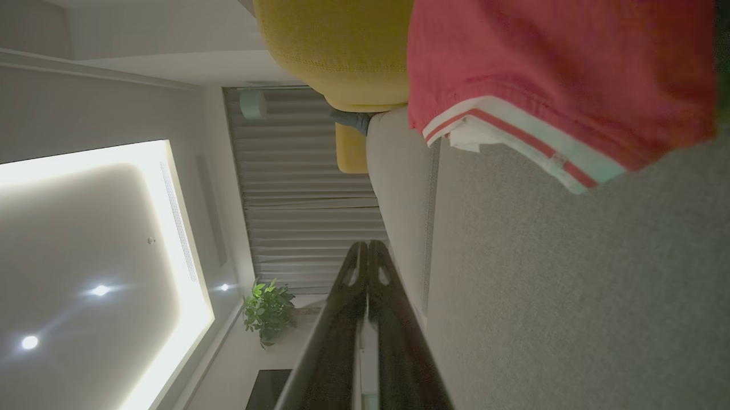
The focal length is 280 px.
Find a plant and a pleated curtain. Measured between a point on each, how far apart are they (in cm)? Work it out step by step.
Plant: pixel (268, 310), depth ~ 344.1 cm
Pleated curtain: pixel (308, 216), depth ~ 396.5 cm
Gap across the image ~ 123.0 cm
Depth gap = 396.5 - 344.1 = 52.4 cm
Straight-line distance = sqrt(gap across the image**2 + depth gap**2) = sqrt(123.0**2 + 52.4**2) = 133.7 cm
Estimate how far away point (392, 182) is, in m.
0.937
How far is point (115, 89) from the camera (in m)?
2.115
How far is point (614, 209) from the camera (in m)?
0.127
